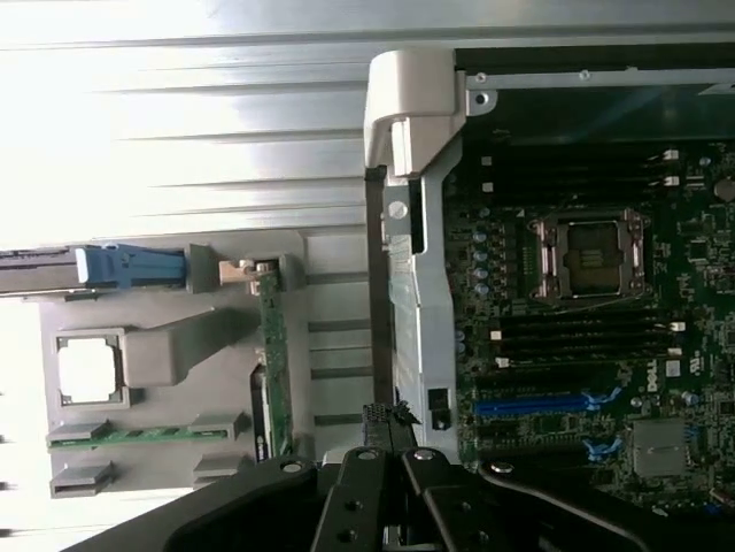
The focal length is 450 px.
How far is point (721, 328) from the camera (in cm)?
37.1
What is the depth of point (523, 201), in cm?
36.1
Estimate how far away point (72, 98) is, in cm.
36.9
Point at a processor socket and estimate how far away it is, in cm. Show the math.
Position in the image: (590, 250)
Edges: (541, 257), (643, 255)
Span in pixels = √((643 - 541)² + (257 - 255)²) = 102 px
Real span ≈ 8.5 cm
Depth = focal length · real span / span in pixels = 450 · 8.5 / 102 = 37.5 cm
